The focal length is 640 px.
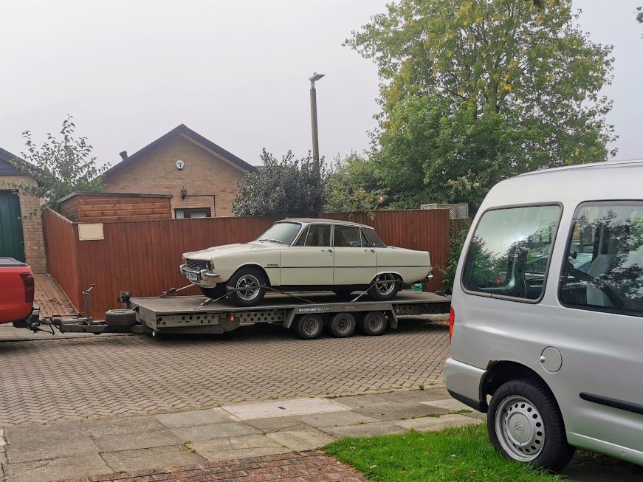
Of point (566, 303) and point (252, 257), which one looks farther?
point (252, 257)

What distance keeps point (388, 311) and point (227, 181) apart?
45.2 ft

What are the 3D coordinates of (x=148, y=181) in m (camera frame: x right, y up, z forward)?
(-6.42, 2.23, 24.01)

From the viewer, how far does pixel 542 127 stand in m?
27.4

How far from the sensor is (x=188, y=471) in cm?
463

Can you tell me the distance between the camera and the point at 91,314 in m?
13.1

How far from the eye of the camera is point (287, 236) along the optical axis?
1203 centimetres

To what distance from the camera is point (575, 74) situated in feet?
87.4

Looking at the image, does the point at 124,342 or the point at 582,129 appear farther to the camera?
the point at 582,129

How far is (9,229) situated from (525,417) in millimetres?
17727

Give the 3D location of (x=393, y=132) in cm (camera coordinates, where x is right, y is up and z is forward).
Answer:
(245, 368, 2159)

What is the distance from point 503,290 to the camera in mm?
4718

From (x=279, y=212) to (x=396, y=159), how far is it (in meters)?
7.41

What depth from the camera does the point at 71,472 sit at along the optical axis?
4596 mm

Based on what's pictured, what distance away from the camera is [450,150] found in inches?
800

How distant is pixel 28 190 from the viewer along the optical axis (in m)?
18.1

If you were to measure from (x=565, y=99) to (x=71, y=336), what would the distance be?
23372 millimetres

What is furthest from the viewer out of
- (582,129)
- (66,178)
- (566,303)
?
(582,129)

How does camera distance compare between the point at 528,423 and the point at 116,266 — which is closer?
the point at 528,423

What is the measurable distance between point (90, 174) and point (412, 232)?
9.66 meters

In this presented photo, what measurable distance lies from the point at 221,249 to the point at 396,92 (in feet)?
60.4

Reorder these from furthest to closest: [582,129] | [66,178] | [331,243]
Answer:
1. [582,129]
2. [66,178]
3. [331,243]

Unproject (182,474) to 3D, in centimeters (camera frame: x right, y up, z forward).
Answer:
(-98, -165, 454)
